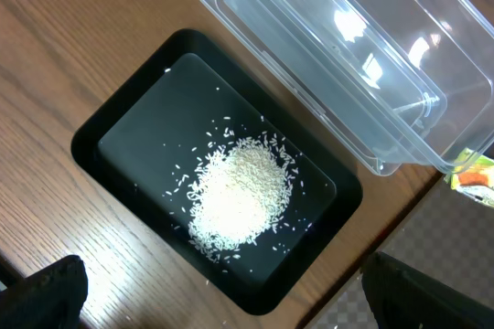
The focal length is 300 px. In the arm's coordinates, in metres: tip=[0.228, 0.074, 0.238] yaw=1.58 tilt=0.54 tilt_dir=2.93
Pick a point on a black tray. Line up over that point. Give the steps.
Black tray: at (188, 90)
Going straight down, the gripper lands at: (193, 208)
Error right in the picture ≈ -0.008 m
Error up in the picture ≈ 0.138 m
Picture right, in the arm's axes = (cos(yaw), sin(yaw)) = (cos(1.58), sin(1.58)) = (-0.009, 1.000)
Picture up, in the arm's axes = (-sin(yaw), cos(yaw)) = (-1.000, -0.009)
Move = error right × picture right + error up × picture up = -0.008 × (-0.009, 1.000) + 0.138 × (-1.000, -0.009) = (-0.138, -0.009) m
Goal = tip + move = (0.228, 0.074) + (-0.138, -0.009) = (0.090, 0.065) m
Distance to move = √((-0.138)² + (-0.009)²) = 0.138 m
Lined up already (within 0.02 m)? 0.138 ≥ 0.02, so no
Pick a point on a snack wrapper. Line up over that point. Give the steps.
Snack wrapper: at (483, 183)
Going straight down, the gripper lands at: (193, 208)
Error right in the picture ≈ 0.351 m
Error up in the picture ≈ 0.032 m
Picture right, in the arm's axes = (cos(yaw), sin(yaw)) = (cos(1.58), sin(1.58)) = (-0.009, 1.000)
Picture up, in the arm's axes = (-sin(yaw), cos(yaw)) = (-1.000, -0.009)
Move = error right × picture right + error up × picture up = 0.351 × (-0.009, 1.000) + 0.032 × (-1.000, -0.009) = (-0.035, 0.351) m
Goal = tip + move = (0.228, 0.074) + (-0.035, 0.351) = (0.193, 0.425) m
Distance to move = √((-0.035)² + 0.351²) = 0.353 m
Lined up already (within 0.02 m)? 0.353 ≥ 0.02, so no
